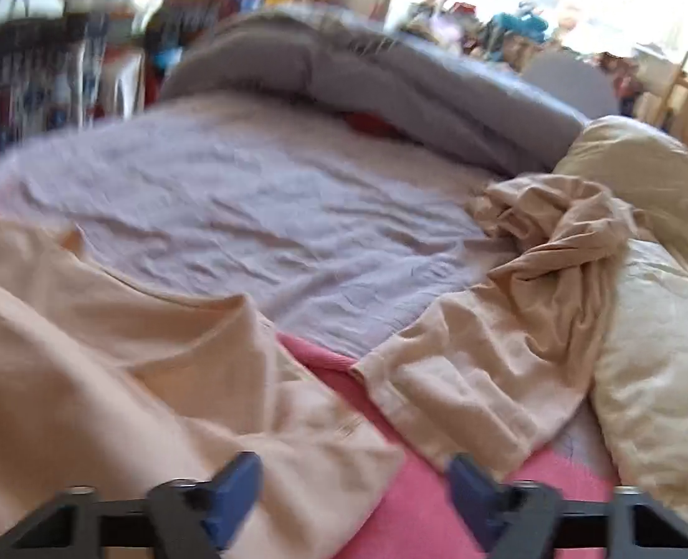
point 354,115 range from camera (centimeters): 76.0
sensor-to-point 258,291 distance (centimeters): 33.8
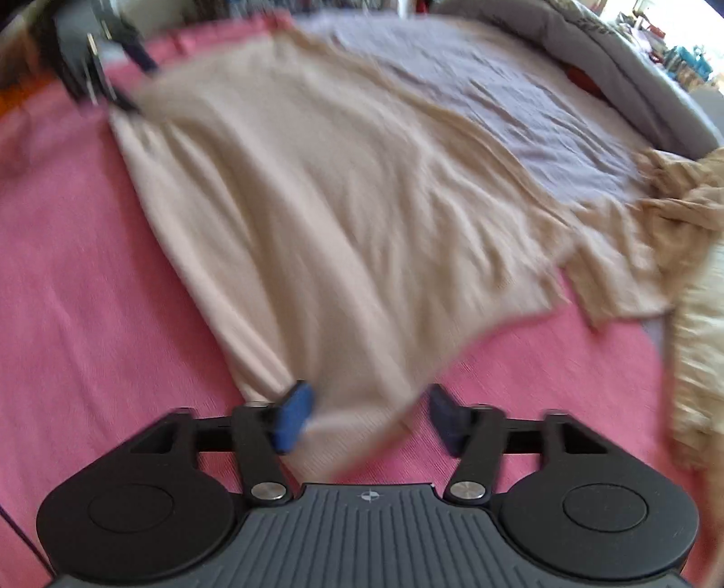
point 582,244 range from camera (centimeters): 20.1
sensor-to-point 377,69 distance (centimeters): 24.8
